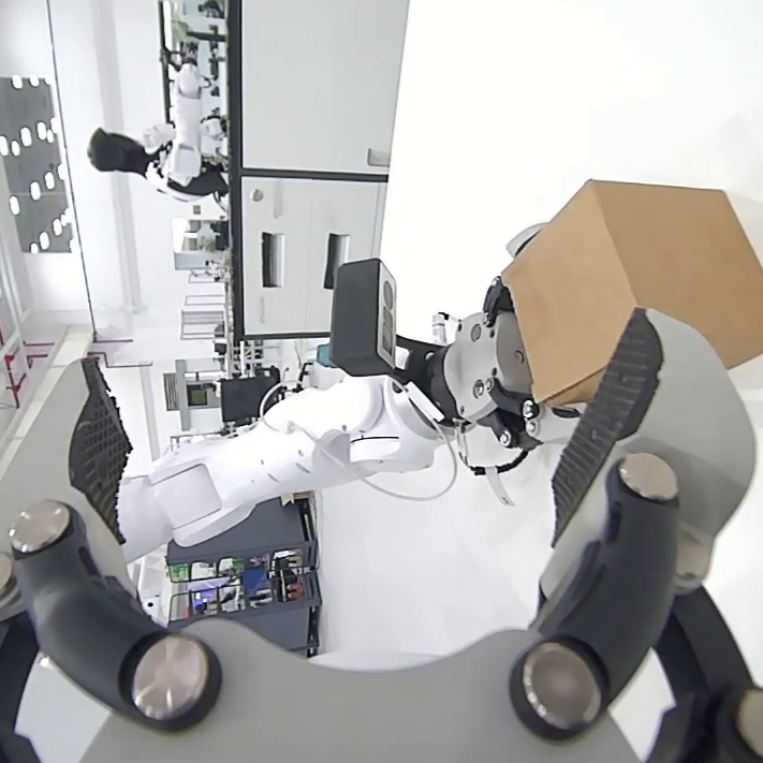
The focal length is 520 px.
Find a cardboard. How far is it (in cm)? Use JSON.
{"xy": [619, 248], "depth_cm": 21.3}
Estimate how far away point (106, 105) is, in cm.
589.7
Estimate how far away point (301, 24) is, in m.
0.833
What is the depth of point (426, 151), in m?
0.607
